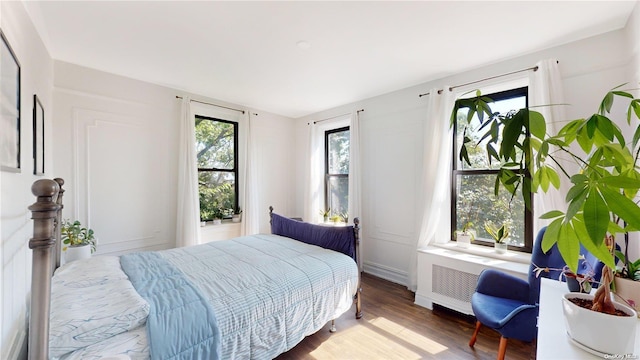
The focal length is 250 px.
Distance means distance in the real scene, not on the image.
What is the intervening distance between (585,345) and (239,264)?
2.07 m

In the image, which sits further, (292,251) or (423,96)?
(423,96)

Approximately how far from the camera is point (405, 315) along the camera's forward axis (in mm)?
2549

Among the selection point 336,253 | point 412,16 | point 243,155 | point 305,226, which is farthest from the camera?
point 243,155

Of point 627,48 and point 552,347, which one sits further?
point 627,48

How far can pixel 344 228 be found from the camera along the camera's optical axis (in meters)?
2.58

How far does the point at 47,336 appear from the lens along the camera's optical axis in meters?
0.79

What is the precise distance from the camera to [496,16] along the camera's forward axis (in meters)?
1.87

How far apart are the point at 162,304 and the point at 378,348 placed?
168 cm

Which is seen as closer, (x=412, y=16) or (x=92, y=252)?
(x=412, y=16)

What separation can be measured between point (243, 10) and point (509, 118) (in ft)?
6.23

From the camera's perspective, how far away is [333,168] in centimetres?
438

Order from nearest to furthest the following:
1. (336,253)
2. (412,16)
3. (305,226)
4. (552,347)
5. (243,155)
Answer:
(552,347)
(412,16)
(336,253)
(305,226)
(243,155)

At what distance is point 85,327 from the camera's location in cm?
115

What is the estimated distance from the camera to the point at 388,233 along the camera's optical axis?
3455 millimetres

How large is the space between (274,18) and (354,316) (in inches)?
111

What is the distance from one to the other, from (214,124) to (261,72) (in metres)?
1.48

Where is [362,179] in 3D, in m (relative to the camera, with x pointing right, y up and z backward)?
(0.65, 0.01, -3.77)

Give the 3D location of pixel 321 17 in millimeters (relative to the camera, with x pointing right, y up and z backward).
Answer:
(11, 1244, -1889)

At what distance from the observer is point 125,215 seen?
298 centimetres

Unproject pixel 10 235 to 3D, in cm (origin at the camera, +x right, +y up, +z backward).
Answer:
(-140, -25, -112)

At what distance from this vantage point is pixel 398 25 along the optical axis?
198 cm

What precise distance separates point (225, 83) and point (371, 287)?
10.6ft
